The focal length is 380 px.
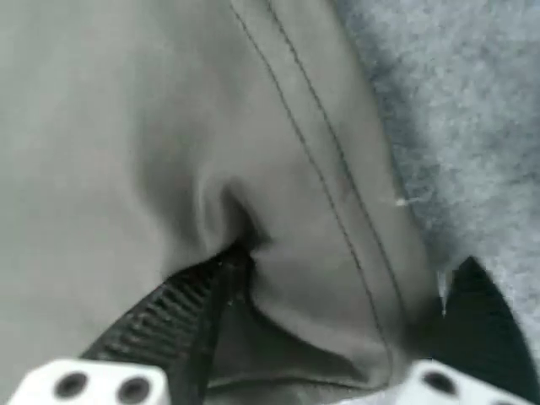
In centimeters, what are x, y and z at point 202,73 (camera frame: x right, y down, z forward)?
(-1.7, -3.3, 10.2)

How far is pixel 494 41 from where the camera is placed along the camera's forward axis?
0.295 ft

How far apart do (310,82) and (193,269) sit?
6.2cm

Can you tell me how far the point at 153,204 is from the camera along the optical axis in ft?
0.390

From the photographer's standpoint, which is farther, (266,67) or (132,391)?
(266,67)

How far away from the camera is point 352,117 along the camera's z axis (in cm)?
9.4

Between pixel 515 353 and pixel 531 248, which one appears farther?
pixel 531 248

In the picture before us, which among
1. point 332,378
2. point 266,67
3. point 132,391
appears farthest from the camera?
point 332,378

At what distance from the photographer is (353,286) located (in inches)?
4.22

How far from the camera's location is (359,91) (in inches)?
3.62

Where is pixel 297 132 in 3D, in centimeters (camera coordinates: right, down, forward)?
(0.8, -1.6, 9.6)

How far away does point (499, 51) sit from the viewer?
0.297 ft

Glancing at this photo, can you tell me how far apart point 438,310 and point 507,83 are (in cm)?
6.1

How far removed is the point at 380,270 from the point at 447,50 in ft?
0.189

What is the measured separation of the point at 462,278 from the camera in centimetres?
10.2

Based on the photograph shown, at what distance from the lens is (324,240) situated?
0.341 ft

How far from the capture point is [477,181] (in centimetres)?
10.2

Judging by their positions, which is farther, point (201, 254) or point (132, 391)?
point (201, 254)

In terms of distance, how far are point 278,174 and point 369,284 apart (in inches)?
1.56

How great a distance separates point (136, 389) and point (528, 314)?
11.1cm

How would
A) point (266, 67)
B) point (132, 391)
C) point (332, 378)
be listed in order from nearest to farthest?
1. point (132, 391)
2. point (266, 67)
3. point (332, 378)

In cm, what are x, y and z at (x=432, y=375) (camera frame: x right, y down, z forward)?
(3.2, 3.4, 7.3)
